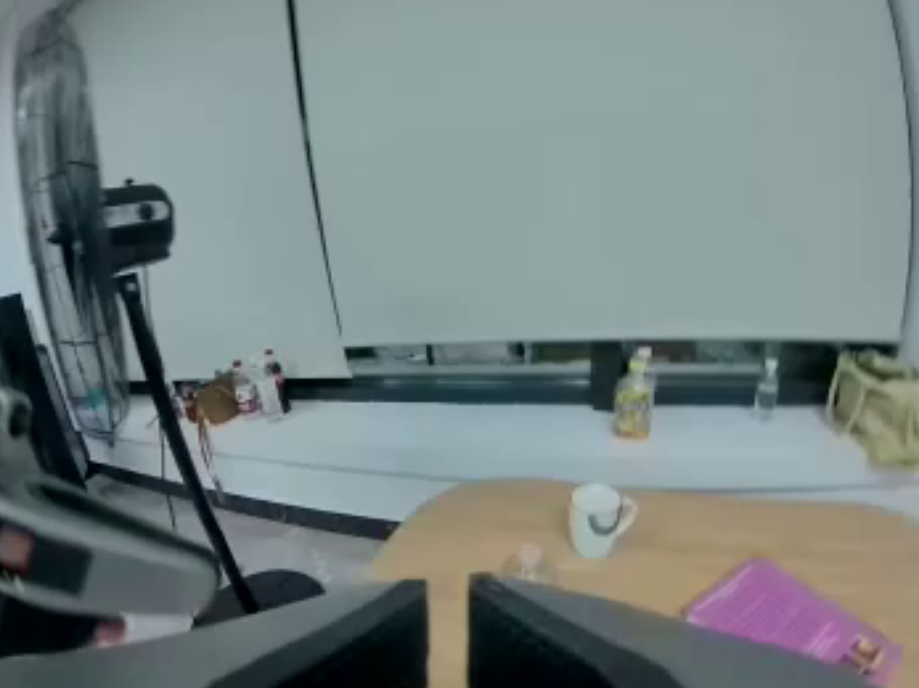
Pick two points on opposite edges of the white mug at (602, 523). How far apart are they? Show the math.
True size ≈ 10.5 cm
Endpoints: (602, 485), (602, 557)
Size in pixels = 557 - 485 = 72 px
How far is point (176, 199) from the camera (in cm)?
131.9
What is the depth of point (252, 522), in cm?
146.7
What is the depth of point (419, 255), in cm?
112.1
